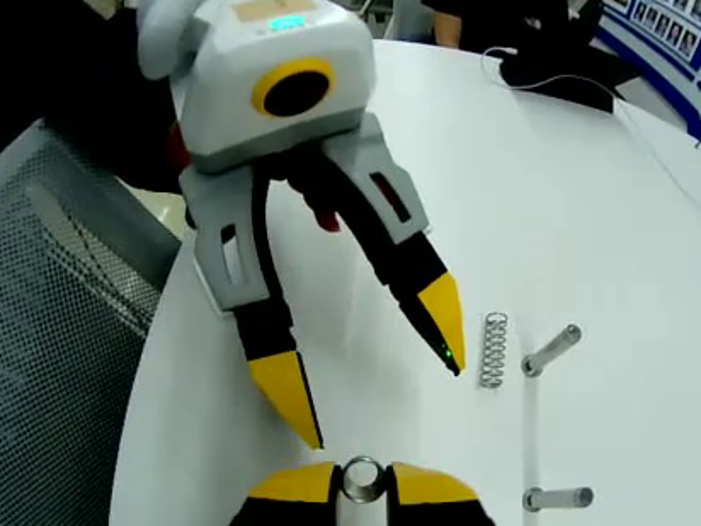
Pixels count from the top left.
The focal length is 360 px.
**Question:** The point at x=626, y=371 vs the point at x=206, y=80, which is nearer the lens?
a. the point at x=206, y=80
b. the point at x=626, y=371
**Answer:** a

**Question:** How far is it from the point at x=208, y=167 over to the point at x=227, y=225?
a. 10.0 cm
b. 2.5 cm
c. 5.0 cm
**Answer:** b

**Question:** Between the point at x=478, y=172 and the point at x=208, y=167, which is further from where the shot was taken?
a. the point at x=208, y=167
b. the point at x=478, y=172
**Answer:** b

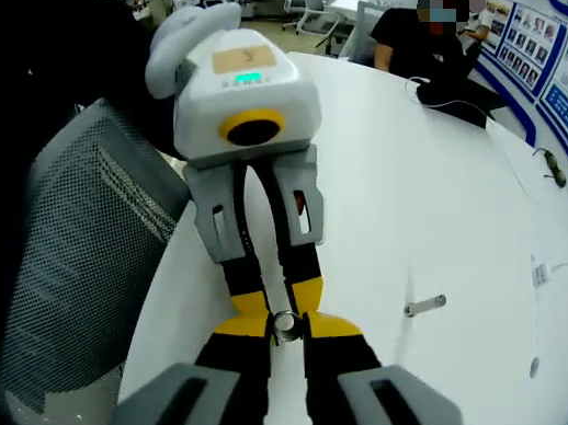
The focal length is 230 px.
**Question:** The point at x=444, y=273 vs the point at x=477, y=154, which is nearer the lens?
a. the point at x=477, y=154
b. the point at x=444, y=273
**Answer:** b

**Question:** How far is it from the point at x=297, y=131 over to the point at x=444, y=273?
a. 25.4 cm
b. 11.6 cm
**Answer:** a

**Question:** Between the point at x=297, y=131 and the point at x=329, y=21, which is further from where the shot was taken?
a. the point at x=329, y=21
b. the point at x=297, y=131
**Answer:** a

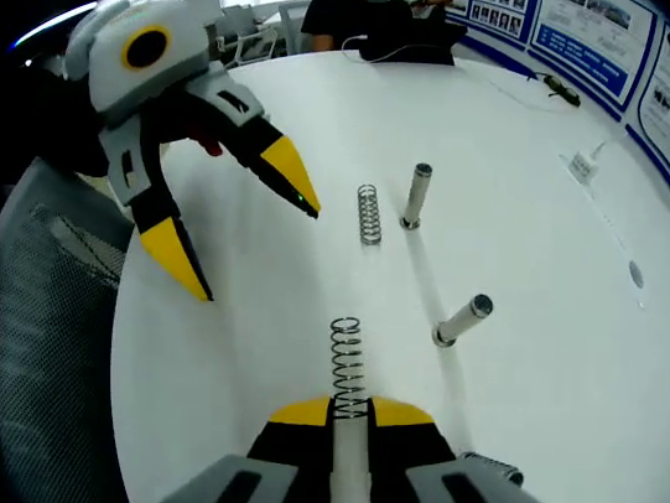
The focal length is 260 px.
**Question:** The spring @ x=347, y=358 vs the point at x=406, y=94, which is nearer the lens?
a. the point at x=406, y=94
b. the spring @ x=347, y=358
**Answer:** b

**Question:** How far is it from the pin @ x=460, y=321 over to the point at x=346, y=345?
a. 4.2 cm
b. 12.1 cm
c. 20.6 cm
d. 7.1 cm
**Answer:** d

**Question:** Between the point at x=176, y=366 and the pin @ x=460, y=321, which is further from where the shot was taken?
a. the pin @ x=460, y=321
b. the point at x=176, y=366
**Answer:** b

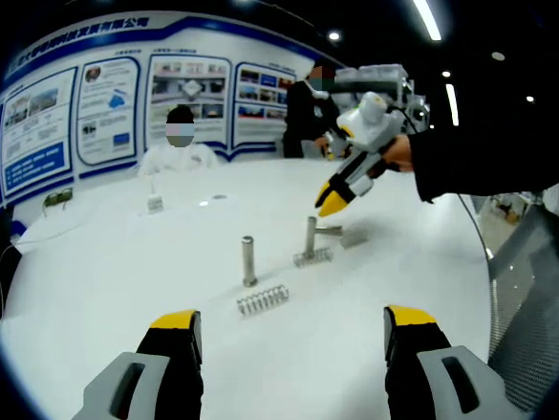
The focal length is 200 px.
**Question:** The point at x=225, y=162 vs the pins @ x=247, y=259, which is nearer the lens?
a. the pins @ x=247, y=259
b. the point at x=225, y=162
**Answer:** a

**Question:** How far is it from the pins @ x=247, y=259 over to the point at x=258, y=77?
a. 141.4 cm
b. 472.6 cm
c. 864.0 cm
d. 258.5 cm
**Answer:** d

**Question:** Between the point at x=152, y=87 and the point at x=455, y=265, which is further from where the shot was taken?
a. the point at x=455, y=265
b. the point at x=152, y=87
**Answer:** b

